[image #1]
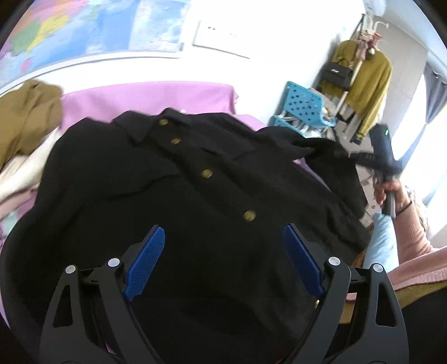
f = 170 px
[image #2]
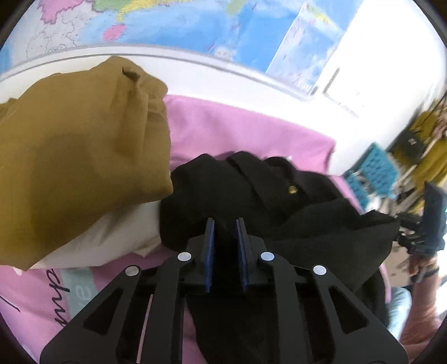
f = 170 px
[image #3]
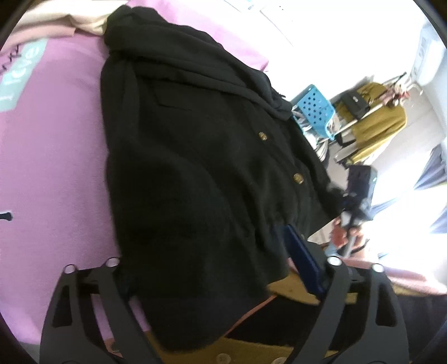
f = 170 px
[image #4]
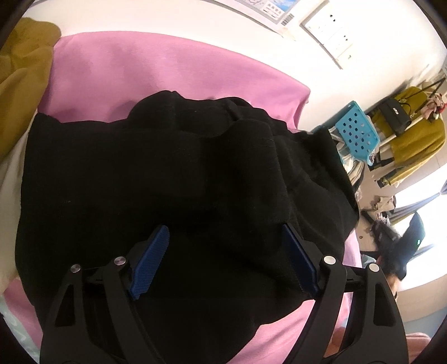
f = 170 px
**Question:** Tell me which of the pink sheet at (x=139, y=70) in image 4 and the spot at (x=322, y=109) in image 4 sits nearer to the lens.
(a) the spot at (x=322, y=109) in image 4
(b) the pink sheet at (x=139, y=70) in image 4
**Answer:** b

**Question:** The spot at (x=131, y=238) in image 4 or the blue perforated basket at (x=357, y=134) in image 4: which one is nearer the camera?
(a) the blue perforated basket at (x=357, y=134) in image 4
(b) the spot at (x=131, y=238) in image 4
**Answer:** b

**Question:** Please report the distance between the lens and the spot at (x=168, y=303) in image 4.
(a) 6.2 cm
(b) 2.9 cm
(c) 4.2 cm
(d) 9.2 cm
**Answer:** d

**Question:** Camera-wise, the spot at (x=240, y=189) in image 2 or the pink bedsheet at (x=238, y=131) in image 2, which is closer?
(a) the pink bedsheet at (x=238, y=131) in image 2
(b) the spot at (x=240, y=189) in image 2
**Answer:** b

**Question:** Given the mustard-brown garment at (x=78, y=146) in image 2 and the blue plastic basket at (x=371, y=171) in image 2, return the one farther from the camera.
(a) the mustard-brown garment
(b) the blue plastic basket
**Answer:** b

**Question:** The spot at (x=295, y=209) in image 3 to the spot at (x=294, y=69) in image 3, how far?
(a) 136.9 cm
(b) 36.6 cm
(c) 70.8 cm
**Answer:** c

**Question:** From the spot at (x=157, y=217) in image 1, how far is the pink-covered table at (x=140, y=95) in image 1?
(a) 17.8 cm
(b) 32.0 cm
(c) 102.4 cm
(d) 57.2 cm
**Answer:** b

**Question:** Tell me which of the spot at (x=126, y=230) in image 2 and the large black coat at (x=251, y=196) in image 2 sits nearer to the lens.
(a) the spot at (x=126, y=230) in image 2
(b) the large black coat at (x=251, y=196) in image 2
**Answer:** a

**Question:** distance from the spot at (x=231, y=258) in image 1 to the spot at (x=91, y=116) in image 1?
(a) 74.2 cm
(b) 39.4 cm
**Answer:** b

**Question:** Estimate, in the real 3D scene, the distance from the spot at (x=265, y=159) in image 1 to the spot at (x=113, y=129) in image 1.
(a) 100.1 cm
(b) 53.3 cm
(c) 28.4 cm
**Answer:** c

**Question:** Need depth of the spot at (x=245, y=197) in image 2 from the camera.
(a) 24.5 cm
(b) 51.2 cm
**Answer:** a

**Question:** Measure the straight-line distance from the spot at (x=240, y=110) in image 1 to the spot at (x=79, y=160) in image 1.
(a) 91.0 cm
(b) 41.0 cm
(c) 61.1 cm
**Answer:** c

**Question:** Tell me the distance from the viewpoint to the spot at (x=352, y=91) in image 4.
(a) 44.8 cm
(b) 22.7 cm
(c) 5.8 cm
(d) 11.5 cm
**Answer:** a

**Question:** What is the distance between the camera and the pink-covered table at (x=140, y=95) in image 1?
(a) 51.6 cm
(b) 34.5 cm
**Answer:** b

